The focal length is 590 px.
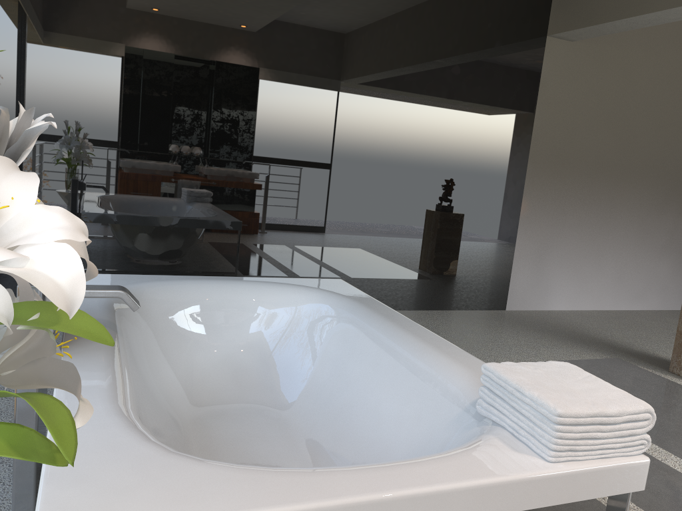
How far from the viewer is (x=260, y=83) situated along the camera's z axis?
4000 mm

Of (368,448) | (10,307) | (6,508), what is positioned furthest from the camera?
(368,448)

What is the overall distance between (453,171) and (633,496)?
2937mm

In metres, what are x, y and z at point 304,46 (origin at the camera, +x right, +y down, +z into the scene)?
(-0.25, -1.40, 4.07)

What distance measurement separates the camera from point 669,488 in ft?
7.60

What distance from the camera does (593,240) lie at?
5.40m

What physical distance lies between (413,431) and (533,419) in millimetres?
620

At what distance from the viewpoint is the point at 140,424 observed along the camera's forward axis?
1.36 meters

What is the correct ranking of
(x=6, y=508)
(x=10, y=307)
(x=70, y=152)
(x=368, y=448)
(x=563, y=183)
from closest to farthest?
(x=10, y=307), (x=6, y=508), (x=368, y=448), (x=70, y=152), (x=563, y=183)

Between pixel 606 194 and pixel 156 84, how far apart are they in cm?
396

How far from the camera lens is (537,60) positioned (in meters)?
4.82

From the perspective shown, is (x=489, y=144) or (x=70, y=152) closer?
(x=70, y=152)

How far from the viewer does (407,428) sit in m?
1.97

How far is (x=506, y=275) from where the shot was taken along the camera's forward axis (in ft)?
16.7

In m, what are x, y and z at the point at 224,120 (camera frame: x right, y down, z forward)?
(-0.78, -0.87, 3.95)

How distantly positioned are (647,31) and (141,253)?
4.66 metres

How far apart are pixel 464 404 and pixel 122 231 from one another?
2.79m

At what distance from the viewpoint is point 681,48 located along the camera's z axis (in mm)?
5398

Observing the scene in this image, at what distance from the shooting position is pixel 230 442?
225 cm

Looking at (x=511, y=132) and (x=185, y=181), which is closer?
(x=185, y=181)

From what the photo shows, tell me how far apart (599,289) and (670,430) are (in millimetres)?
2815

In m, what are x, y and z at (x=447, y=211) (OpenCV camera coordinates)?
(0.86, -0.31, 4.75)

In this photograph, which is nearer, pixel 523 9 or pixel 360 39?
pixel 360 39
